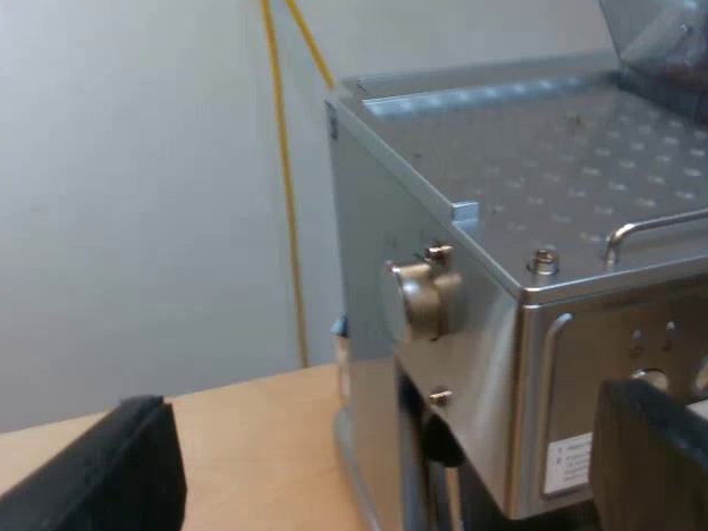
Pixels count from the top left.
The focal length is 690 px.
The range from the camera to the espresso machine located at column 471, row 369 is 10.4 inches.
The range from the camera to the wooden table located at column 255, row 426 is 25.1 inches.
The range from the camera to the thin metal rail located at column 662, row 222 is 8.9 inches.
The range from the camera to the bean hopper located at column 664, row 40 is 13.7 inches.
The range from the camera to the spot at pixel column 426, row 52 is 44.0 inches.
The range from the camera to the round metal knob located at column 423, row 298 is 11.2 inches.
